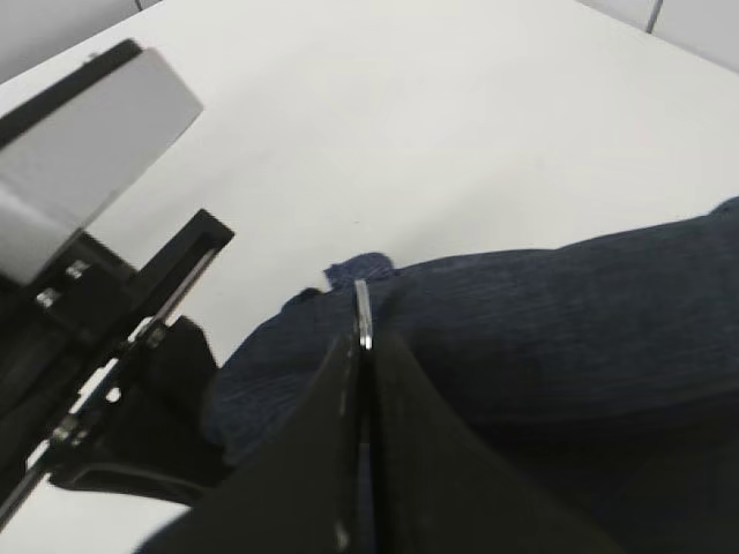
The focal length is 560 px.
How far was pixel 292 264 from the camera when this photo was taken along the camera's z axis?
41.7 centimetres

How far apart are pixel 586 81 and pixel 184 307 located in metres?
0.382

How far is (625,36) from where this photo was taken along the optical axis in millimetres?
527

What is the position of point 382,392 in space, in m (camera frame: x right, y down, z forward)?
(0.002, 0.023, 0.093)

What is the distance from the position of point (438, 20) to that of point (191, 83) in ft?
0.845

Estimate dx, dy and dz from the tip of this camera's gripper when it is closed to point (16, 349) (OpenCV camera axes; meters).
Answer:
(-0.114, 0.005, 0.064)

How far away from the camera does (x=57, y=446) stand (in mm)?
201

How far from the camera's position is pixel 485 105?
0.495m

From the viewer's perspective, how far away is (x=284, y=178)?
0.473 meters

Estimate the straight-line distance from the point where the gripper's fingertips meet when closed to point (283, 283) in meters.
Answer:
0.294

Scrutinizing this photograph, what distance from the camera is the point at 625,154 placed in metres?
0.440

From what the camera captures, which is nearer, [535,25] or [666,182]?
[666,182]

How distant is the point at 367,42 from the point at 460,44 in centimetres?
9.3

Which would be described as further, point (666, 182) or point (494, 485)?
point (666, 182)

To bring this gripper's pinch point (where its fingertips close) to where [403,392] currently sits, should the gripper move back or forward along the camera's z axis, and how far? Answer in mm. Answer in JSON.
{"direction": "back", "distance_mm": 29}

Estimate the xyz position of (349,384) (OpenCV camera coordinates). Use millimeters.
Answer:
(-4, 22, 95)

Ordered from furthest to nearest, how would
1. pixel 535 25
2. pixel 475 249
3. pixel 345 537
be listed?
1. pixel 535 25
2. pixel 475 249
3. pixel 345 537

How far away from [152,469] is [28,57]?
55.8 centimetres

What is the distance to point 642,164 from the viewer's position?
1.417 feet

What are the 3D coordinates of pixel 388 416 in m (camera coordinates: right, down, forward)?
(0.003, 0.025, 0.087)

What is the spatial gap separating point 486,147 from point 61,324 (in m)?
0.354

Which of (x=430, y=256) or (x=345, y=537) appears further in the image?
(x=430, y=256)

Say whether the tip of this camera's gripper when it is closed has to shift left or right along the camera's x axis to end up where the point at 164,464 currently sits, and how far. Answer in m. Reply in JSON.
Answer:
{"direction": "left", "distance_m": 0.075}

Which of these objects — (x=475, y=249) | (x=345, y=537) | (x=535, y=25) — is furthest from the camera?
(x=535, y=25)

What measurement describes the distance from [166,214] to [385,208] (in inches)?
7.06

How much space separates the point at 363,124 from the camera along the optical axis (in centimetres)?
50.1

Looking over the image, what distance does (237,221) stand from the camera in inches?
17.72
